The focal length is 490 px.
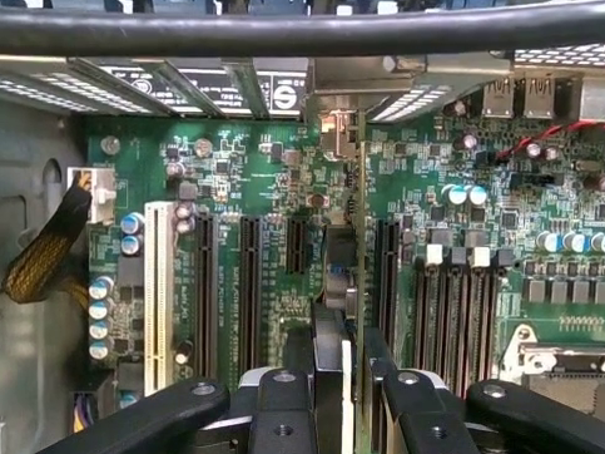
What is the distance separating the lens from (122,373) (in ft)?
0.739

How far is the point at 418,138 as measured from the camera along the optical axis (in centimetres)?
22.4

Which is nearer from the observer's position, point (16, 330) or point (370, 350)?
point (370, 350)

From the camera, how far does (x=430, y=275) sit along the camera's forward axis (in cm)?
22.2

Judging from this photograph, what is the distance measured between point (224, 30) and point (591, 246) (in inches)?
8.44

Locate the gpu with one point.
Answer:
(338,286)

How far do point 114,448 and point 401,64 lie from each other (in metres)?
0.099

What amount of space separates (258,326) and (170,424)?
0.135m

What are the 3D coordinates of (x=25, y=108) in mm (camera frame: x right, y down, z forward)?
(-104, -44, 181)

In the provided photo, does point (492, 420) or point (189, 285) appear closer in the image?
point (492, 420)

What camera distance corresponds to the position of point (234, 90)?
0.162 metres

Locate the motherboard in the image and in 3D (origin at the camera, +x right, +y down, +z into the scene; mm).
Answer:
(237, 177), at (-30, -23, 224)

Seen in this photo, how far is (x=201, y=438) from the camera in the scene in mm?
97

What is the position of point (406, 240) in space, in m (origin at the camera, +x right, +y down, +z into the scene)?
(0.047, 0.006, 0.226)

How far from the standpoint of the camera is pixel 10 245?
177 millimetres

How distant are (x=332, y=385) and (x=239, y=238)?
11.3 cm

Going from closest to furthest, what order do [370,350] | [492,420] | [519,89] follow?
[492,420]
[370,350]
[519,89]

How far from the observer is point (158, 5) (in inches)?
3.86

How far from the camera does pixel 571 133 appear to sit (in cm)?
22.5
